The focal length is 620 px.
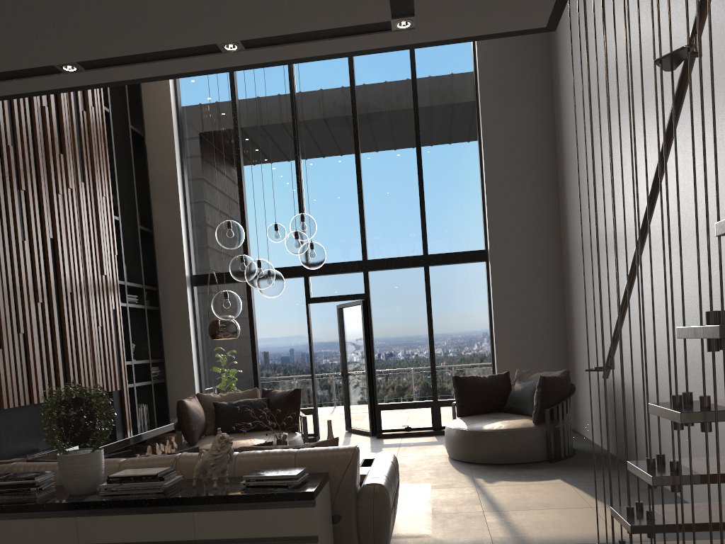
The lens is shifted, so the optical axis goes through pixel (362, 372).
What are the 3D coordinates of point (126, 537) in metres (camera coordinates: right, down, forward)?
(-1.11, 0.77, 2.90)

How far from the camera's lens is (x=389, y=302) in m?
8.84

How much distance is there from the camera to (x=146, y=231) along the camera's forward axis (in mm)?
8691

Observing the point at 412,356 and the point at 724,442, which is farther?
the point at 412,356

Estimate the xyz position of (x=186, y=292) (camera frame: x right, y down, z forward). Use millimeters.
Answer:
(-2524, -1158, 8888)

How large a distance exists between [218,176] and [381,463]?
6.67 m

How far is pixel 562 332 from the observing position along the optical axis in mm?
8341

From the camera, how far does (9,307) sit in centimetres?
552

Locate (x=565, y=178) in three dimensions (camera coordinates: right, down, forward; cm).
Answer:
(256, -245, 784)

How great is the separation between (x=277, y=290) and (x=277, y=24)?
2.71 metres

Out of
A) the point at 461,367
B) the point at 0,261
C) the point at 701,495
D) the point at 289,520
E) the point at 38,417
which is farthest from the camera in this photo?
the point at 461,367

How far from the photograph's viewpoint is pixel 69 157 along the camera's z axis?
6574 mm

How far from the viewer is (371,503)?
3.19 meters

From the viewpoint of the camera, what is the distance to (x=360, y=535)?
10.6ft

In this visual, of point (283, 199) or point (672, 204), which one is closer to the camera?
point (672, 204)

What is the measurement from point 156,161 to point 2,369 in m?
4.61

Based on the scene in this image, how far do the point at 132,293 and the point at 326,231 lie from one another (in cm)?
282

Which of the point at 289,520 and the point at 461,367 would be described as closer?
the point at 289,520

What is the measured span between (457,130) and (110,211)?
472cm

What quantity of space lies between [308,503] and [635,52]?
183 inches

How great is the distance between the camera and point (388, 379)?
8.91 meters

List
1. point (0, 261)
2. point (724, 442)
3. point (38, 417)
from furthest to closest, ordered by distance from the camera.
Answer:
1. point (38, 417)
2. point (0, 261)
3. point (724, 442)

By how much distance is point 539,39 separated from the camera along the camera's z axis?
8167 millimetres
